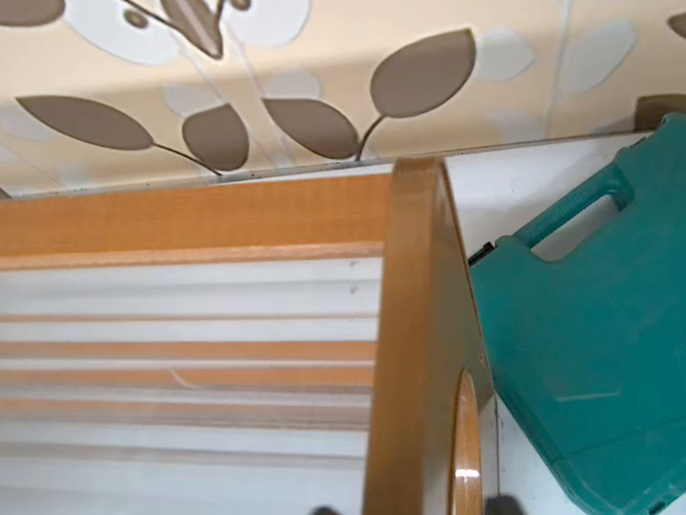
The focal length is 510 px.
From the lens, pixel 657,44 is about 35.8 cm away.
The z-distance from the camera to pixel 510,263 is 36.3 cm.
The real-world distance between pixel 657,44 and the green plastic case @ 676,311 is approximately 19.1 cm.
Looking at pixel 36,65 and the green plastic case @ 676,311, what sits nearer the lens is the green plastic case @ 676,311.
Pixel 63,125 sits 51.3 cm from the camera.
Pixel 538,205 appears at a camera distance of 43.8 cm.
